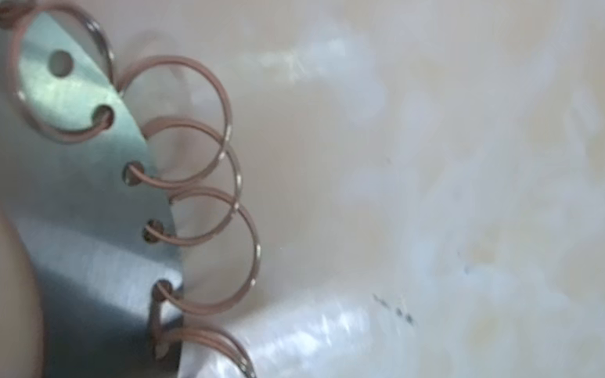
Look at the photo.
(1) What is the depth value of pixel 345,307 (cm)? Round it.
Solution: Approximately 13 centimetres
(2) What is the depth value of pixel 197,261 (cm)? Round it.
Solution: Approximately 11 centimetres
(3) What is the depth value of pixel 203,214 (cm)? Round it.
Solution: Approximately 11 centimetres
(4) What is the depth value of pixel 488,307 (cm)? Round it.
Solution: Approximately 16 centimetres
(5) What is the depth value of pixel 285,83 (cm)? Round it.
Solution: Approximately 11 centimetres
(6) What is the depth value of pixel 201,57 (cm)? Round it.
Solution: Approximately 10 centimetres
